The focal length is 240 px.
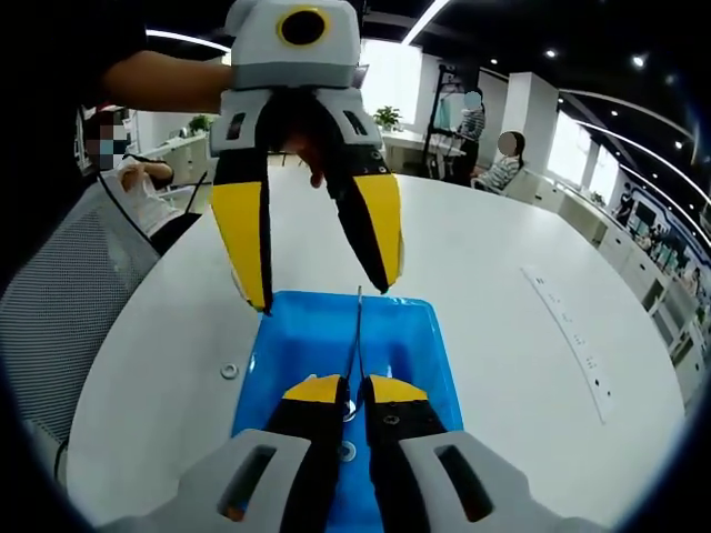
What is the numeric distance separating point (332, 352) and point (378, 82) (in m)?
4.299

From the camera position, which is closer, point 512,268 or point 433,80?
point 512,268

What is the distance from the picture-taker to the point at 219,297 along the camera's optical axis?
0.223 meters

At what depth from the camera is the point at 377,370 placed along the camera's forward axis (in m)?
0.179

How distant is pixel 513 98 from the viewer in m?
2.504

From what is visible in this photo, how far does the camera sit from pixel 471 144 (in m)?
1.877

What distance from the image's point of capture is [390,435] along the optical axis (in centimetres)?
6.0

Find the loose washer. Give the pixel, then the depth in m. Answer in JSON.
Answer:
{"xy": [228, 370], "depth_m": 0.161}

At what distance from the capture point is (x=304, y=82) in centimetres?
10.3

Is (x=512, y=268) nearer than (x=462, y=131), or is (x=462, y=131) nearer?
(x=512, y=268)

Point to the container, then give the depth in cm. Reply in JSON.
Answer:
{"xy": [411, 334], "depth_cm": 18.3}

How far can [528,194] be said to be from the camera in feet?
9.805

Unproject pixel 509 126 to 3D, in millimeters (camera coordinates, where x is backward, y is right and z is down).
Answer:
(-2841, 2630, -2522)

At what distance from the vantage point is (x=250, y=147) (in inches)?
3.27

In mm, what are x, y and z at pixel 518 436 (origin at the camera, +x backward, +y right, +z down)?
(-127, 137, 141)

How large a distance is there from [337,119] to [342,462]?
0.667 feet

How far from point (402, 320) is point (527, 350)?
0.532 ft

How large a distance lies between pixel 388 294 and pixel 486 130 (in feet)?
14.794

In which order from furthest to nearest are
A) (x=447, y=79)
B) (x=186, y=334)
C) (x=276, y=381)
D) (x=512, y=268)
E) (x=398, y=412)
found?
(x=447, y=79), (x=512, y=268), (x=186, y=334), (x=276, y=381), (x=398, y=412)
